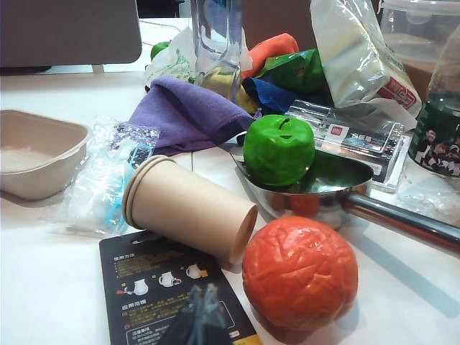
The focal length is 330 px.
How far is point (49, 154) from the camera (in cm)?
42.9
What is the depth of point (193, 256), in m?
0.286
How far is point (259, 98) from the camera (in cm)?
49.8
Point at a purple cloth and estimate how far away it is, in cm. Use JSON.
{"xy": [195, 120], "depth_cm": 44.8}
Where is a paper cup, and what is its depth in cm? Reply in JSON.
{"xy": [171, 201], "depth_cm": 26.4}
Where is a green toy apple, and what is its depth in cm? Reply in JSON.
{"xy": [278, 146], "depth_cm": 33.3}
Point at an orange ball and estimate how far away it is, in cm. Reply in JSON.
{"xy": [300, 266], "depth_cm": 19.7}
